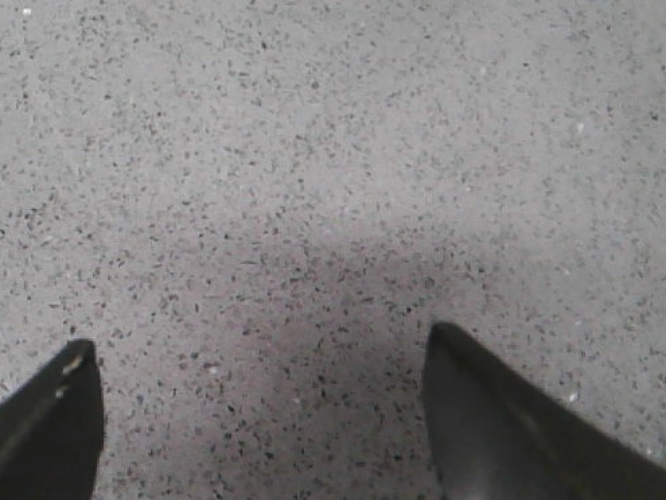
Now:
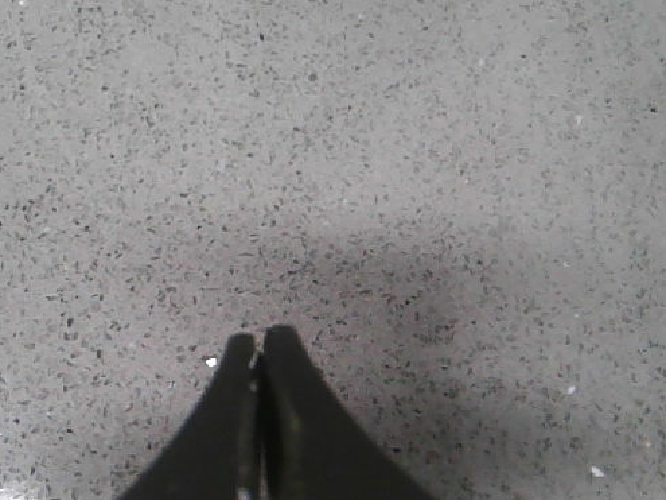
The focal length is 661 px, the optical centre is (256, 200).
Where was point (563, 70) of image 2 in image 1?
[564, 78]
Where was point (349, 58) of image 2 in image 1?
[351, 66]
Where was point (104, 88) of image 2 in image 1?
[107, 96]
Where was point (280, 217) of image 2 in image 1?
[282, 225]
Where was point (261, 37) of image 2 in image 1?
[264, 45]
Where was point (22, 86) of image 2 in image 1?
[25, 95]
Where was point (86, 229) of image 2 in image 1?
[89, 237]
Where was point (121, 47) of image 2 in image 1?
[124, 56]
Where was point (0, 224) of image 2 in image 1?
[3, 232]
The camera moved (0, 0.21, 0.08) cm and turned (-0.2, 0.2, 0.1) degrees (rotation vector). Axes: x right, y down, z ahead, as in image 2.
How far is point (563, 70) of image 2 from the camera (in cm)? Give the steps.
In image 1: (564, 78)
Lens distortion: small
Corrected for the turn = (564, 78) rotated by (0.2, -0.2, -0.1) degrees = (561, 75)
Parallax in y = 75 − 70 = 5 px, too small to triangulate
Depth by eye ≈ 28.3 cm
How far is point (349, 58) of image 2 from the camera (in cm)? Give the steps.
In image 1: (351, 66)
Lens distortion: small
Corrected for the turn = (351, 66) rotated by (0.2, -0.2, -0.1) degrees = (348, 63)
Parallax in y = 63 − 58 = 5 px, too small to triangulate
Depth by eye ≈ 27.3 cm
